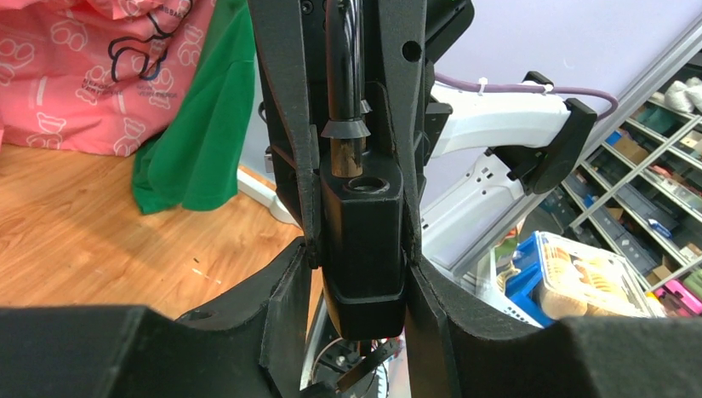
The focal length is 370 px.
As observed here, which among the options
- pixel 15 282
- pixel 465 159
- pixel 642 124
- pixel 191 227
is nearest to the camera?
pixel 15 282

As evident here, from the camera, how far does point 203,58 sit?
1.425 feet

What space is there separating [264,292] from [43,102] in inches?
23.64

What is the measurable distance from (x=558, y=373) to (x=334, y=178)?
0.276 feet

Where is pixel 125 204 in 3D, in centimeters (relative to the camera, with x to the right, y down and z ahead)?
(-32.3, 0.7, 53.0)

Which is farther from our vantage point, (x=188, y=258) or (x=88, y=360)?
(x=188, y=258)

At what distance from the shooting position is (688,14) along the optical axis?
554 millimetres

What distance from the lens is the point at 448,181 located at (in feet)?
2.59

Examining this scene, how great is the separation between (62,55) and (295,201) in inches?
20.83

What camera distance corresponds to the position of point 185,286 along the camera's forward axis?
0.48 m

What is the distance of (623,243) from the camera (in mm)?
3984

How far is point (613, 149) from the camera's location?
4547mm

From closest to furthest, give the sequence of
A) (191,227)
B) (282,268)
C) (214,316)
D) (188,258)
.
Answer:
(214,316) → (282,268) → (188,258) → (191,227)

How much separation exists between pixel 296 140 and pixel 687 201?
4964 mm

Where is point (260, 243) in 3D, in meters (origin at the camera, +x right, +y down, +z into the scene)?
(-0.151, 0.074, 0.617)

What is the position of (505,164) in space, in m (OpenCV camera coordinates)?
(0.195, -0.044, 0.460)

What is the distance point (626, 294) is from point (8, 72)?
1081 mm

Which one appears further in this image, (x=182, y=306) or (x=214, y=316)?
(x=182, y=306)

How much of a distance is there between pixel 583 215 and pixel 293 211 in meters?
5.01

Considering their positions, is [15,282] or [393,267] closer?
[393,267]

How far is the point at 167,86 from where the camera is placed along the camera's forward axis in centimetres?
63.8

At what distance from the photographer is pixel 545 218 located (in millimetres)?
4560

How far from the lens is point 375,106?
0.14 metres
